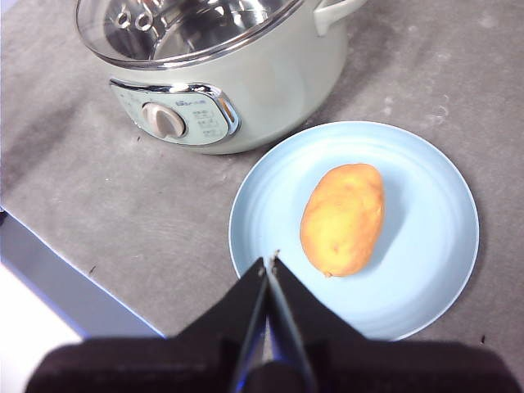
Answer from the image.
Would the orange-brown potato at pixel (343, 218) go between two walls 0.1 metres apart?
yes

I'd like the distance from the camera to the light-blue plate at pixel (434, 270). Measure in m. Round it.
about 0.29 metres

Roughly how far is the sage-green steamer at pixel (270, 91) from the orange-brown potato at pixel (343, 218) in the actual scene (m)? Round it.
about 0.13 metres

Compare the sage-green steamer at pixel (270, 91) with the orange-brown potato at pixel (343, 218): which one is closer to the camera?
the orange-brown potato

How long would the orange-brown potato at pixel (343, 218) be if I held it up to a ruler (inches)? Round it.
about 3 inches

